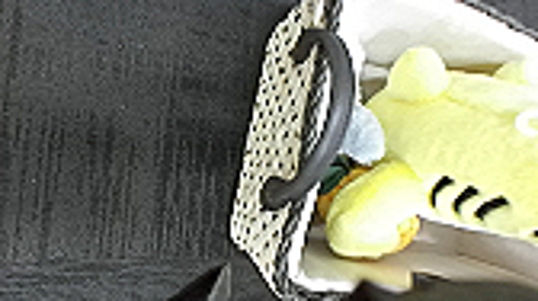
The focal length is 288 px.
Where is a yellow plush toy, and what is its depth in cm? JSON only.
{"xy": [453, 139], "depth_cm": 22.7}
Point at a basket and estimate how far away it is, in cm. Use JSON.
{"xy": [276, 145], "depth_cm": 27.4}
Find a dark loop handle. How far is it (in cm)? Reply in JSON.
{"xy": [340, 101], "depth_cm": 16.3}
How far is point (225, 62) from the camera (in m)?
0.37
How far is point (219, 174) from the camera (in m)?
0.36
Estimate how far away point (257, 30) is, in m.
0.38
